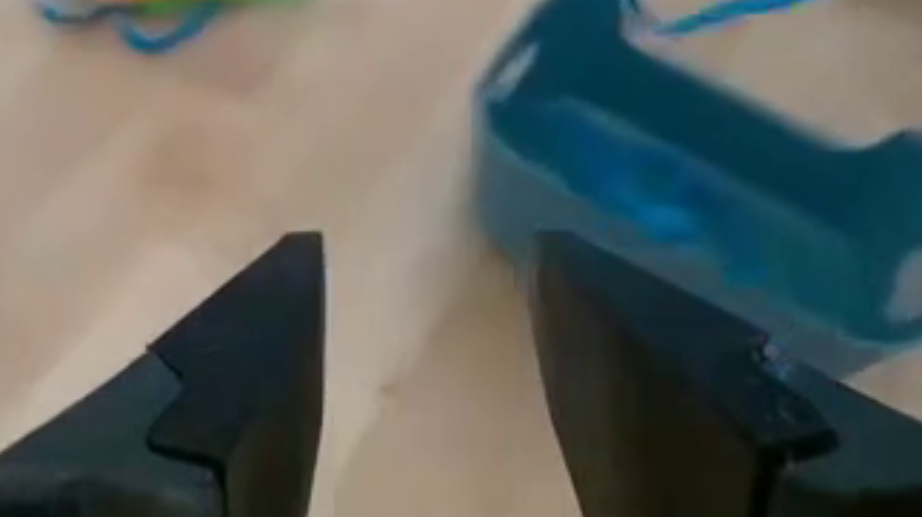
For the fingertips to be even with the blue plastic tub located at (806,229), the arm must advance 21.9cm.
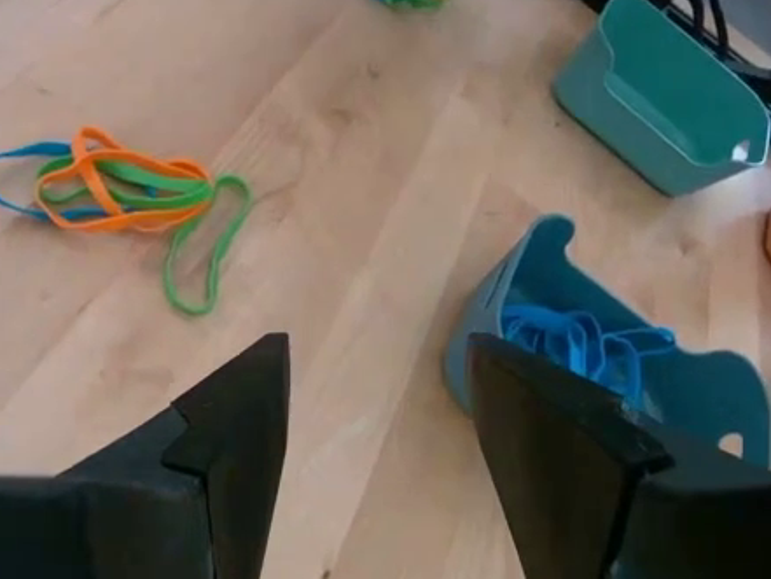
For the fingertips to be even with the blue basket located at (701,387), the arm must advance 16.8cm.
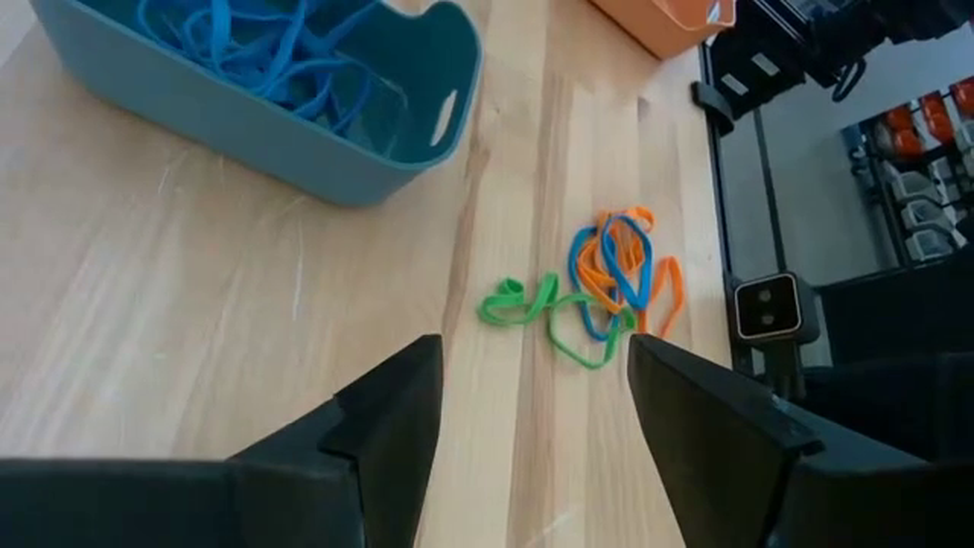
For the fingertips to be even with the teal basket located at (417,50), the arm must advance 17.1cm.
